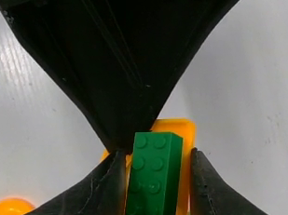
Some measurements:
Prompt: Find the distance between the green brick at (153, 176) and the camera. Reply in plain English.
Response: 13.0 centimetres from the camera.

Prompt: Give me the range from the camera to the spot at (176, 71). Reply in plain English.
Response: Somewhere near 12.6 centimetres.

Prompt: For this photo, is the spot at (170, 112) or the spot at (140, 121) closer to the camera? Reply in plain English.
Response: The spot at (140, 121), by the look of it.

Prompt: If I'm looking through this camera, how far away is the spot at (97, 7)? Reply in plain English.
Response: The camera is 11.0 centimetres from the spot at (97, 7).

